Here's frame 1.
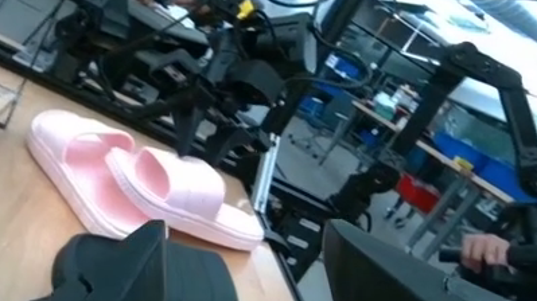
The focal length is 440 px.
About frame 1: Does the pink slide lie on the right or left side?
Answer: Left.
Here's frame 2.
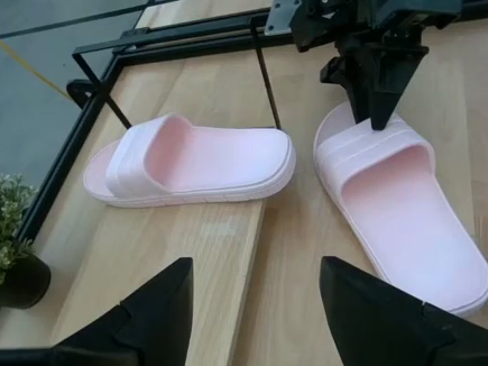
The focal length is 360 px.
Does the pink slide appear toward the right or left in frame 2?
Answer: Right.
